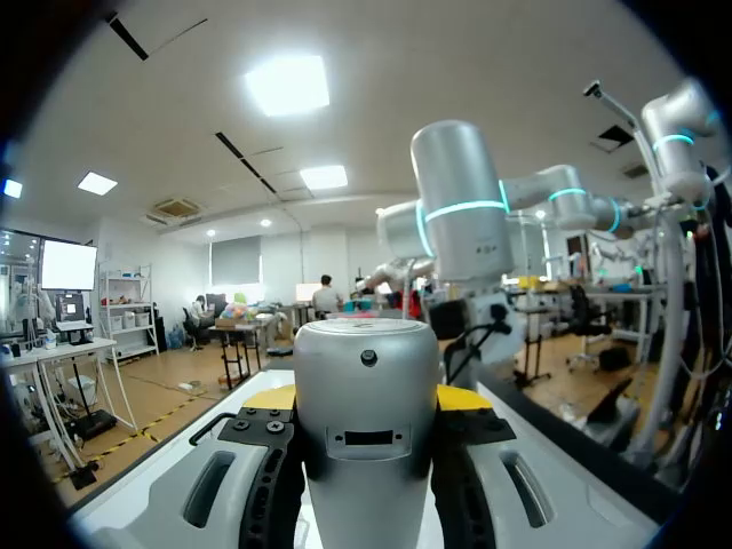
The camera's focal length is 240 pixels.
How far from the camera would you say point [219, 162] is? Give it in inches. 88.0
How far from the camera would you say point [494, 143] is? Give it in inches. 91.7
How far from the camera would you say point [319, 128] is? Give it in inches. 81.7
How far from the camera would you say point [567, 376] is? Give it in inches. 65.8
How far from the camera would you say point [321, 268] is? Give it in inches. 186.5
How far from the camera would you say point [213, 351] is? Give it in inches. 144.5
